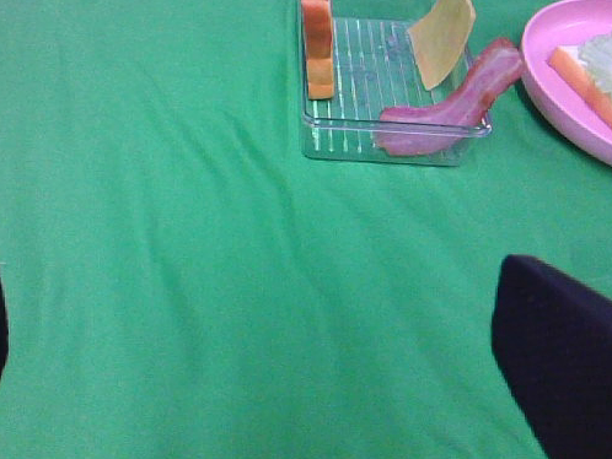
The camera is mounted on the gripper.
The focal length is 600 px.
Estimate the straight-line distance from the gripper tips to the bacon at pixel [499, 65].
1) 0.191 meters
2) 0.364 meters
Answer: 2
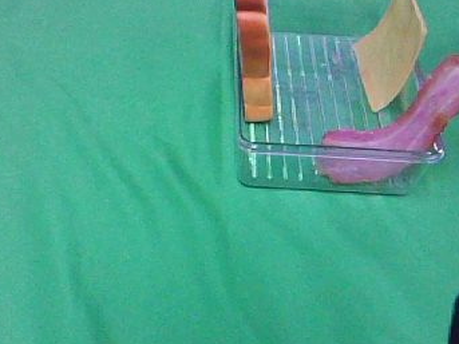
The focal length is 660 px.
Estimate the straight-line distance from the gripper tips to the bacon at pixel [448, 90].
1) 0.364 meters
2) 0.564 meters
Answer: 1
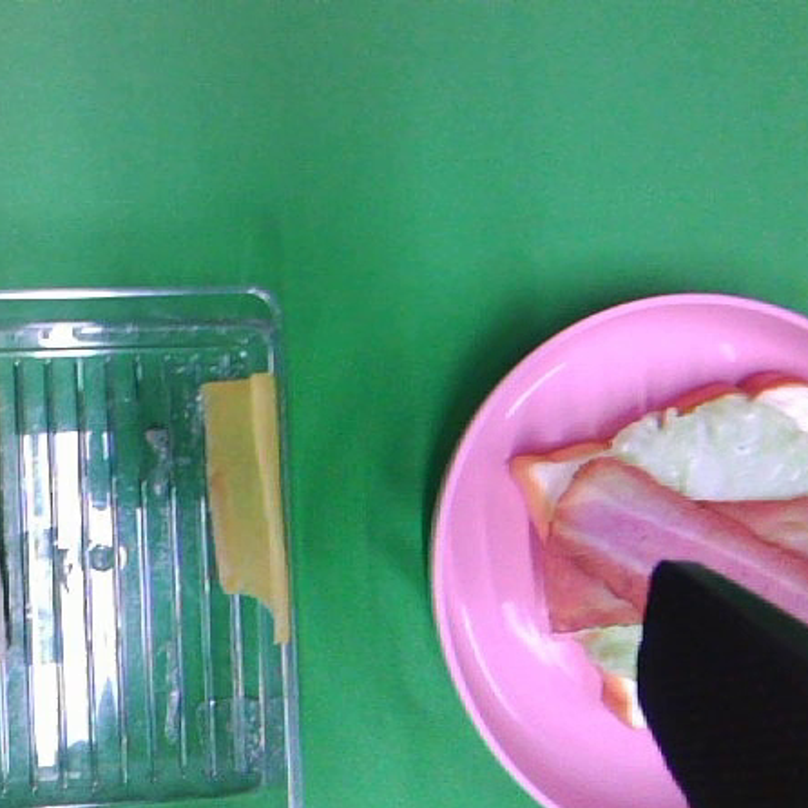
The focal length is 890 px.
Estimate the straight-line distance from the gripper tips to the plate at pixel [624, 361].
1) 0.479 meters
2) 0.148 meters
3) 0.267 meters
Answer: 3
